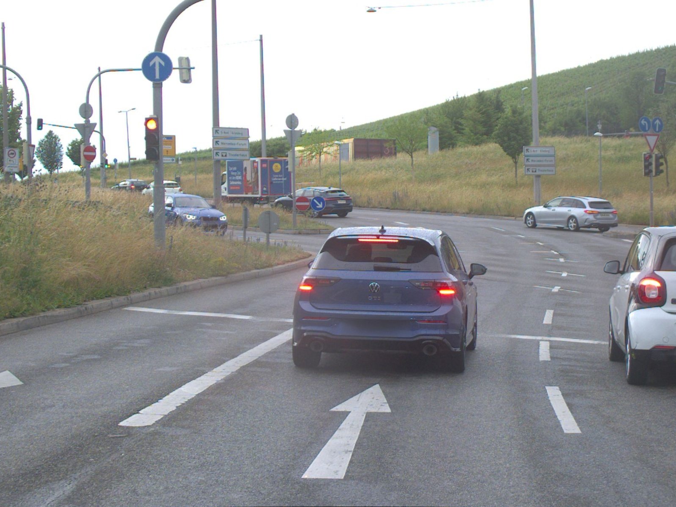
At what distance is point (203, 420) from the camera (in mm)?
10906

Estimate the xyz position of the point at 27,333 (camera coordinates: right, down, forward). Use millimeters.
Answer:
(-3791, 977, 17665)

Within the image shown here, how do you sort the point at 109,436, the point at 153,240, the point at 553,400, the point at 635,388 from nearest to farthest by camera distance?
1. the point at 109,436
2. the point at 553,400
3. the point at 635,388
4. the point at 153,240

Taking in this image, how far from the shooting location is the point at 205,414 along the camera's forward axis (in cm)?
1130

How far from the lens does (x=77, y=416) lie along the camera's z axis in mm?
11111

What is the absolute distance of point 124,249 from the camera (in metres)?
23.2

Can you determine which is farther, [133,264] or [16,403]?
[133,264]

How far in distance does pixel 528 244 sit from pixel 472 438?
37352 millimetres

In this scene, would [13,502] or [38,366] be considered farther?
[38,366]

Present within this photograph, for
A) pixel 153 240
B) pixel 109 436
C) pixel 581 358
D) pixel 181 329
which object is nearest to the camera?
pixel 109 436

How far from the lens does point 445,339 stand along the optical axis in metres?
14.0

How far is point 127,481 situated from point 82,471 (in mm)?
462

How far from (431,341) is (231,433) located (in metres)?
4.05

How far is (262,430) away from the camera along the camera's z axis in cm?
1056

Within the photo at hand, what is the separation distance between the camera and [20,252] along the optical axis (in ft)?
65.0

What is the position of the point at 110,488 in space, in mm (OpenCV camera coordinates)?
(-1290, 1325, 8211)

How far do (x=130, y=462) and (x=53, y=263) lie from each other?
13467mm

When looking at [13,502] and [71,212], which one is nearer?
[13,502]

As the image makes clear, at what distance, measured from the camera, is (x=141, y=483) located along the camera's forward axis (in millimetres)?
8383

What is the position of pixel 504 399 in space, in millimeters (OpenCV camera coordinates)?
(1443, 1262, 12591)

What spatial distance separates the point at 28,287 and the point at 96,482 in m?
11.6

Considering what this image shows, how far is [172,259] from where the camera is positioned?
2576 centimetres

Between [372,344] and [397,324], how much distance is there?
32 centimetres
